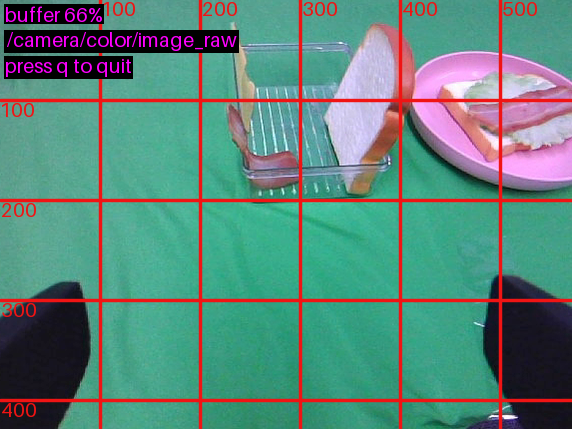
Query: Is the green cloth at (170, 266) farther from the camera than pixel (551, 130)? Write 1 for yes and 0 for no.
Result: 0
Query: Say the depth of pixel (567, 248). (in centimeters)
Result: Roughly 45.5 centimetres from the viewpoint.
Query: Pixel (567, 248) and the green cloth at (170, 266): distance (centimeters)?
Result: They're about 35.5 centimetres apart.
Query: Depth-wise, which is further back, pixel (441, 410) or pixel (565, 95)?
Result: Pixel (565, 95) is the more distant one.
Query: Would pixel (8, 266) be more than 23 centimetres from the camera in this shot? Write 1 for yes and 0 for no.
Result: 1
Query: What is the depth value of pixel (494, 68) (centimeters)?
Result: Approximately 58.9 centimetres.
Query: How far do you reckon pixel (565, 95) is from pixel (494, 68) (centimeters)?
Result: Around 8.8 centimetres.
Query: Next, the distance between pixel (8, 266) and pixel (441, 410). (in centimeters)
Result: Estimated: 35.1 centimetres.
